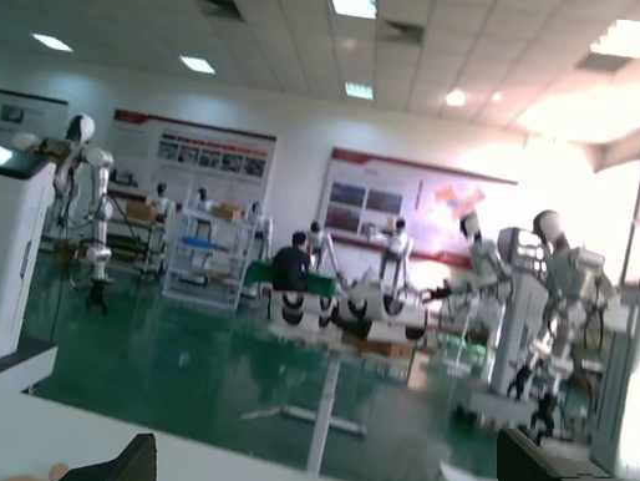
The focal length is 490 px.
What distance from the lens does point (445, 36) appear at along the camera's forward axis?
5.019 metres

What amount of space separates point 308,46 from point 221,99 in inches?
79.88

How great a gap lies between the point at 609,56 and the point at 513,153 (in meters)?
2.365

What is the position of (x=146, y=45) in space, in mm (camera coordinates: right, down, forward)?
(-2453, -2752, 6802)

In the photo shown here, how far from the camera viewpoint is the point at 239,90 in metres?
7.385

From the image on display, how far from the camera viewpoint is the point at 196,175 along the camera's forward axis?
7248 millimetres

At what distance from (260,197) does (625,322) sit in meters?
5.525

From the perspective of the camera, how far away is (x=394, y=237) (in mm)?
6931

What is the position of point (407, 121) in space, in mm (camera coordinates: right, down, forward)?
(1278, -1736, 7153)

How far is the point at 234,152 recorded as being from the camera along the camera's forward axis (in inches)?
285.42

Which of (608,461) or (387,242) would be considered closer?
(608,461)

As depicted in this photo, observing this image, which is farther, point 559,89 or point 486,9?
point 559,89

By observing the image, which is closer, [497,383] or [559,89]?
[497,383]

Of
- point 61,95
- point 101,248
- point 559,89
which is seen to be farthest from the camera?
point 61,95

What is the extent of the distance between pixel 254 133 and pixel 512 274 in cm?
495.4

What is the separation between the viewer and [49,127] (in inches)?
289.11

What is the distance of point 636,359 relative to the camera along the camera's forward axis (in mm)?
2085

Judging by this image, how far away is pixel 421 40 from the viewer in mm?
5197

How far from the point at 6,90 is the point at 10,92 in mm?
92

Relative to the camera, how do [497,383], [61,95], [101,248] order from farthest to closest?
[61,95]
[497,383]
[101,248]

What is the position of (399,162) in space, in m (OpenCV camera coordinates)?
(1.141, -1.127, 7.099)

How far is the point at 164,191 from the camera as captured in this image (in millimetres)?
7238

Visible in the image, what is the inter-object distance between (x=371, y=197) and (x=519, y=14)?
321.3 centimetres
